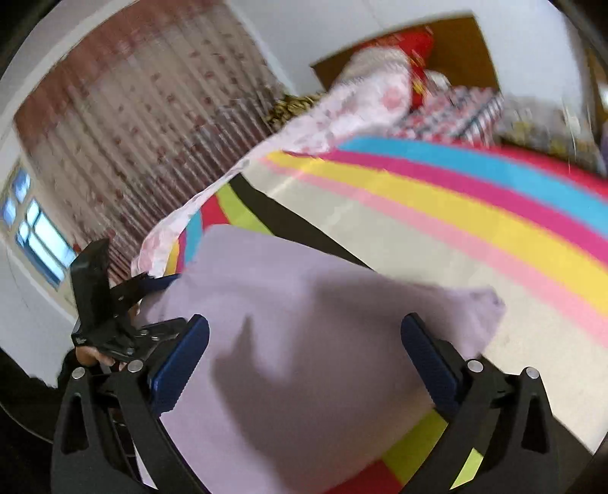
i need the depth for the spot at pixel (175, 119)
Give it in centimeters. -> 162 centimeters from the camera.
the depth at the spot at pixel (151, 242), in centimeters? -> About 97 centimeters.
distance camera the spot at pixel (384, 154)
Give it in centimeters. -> That's 36 centimeters.
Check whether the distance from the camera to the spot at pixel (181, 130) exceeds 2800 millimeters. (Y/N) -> N
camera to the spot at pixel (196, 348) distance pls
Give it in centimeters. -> 9 centimeters or so.
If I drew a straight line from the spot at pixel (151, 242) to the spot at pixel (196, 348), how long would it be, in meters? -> About 1.13 meters apart.
